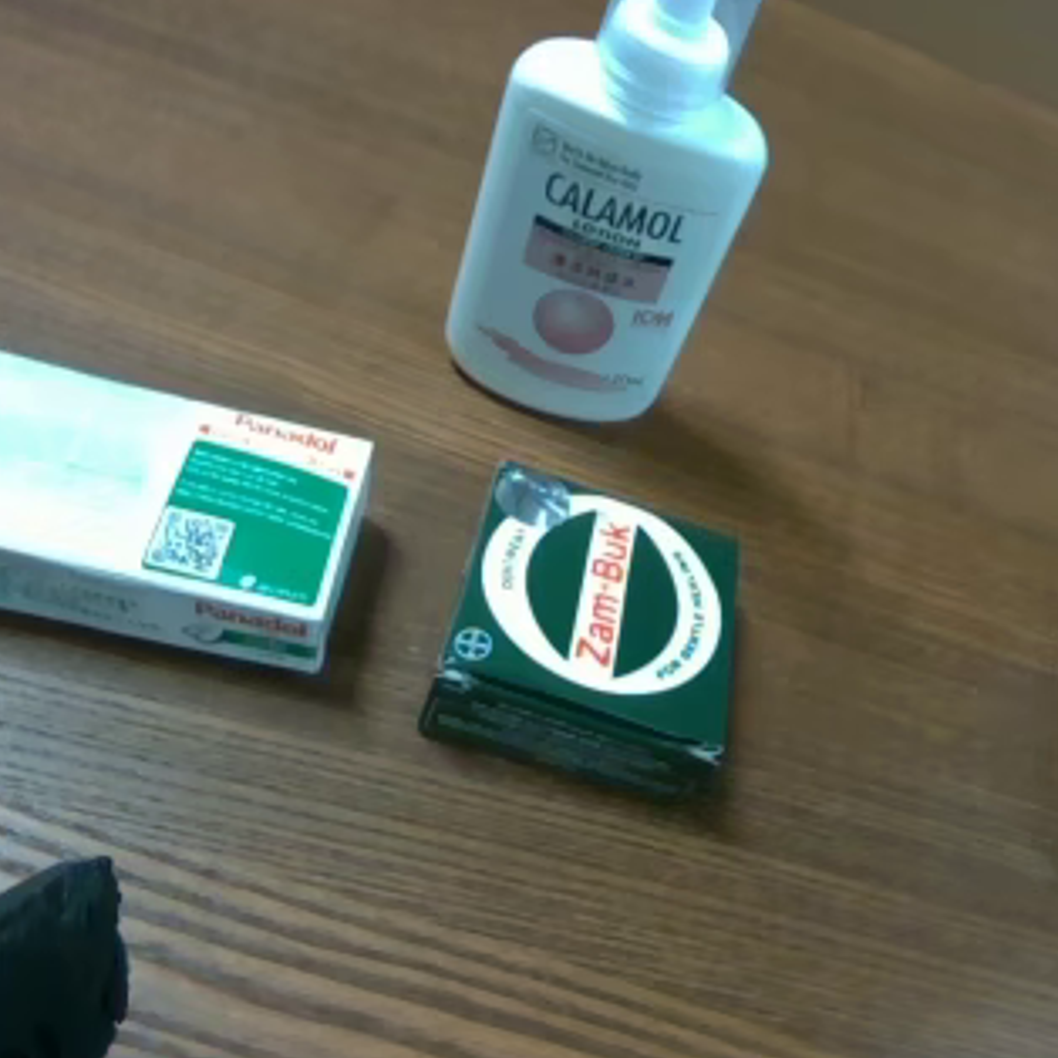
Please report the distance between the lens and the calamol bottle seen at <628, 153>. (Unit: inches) 9.6 inches
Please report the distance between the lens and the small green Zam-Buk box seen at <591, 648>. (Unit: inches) 9.1 inches
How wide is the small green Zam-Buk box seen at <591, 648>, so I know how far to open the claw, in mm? 60 millimetres
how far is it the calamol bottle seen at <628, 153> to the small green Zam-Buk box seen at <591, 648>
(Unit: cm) 11.0 centimetres
